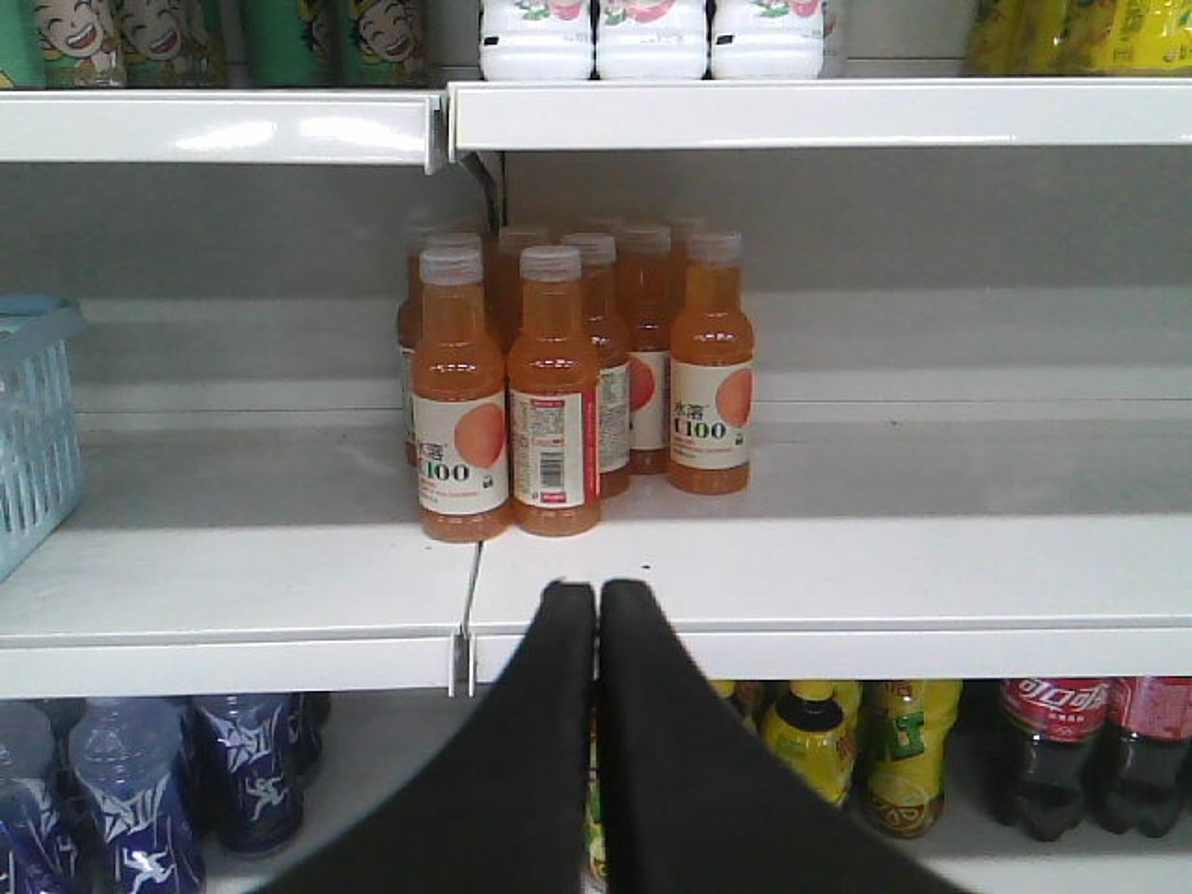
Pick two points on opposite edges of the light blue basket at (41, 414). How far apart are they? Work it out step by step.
Physical size ≈ 17.1 cm
Opposite edges: (41, 297), (41, 541)
Size in pixels = 541 - 297 = 244 px
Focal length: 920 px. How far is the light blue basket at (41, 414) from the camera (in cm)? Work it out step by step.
Distance from the camera = focal length × physical size / size in pixels = 920 × 17.1 / 244 = 64.5 cm
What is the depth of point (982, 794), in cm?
81.5
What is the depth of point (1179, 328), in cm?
84.6
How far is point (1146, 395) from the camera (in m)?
0.864
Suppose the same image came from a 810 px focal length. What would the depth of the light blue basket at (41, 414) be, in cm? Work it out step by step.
Distance from the camera = focal length × physical size / size in pixels = 810 × 17.1 / 244 = 56.8 cm
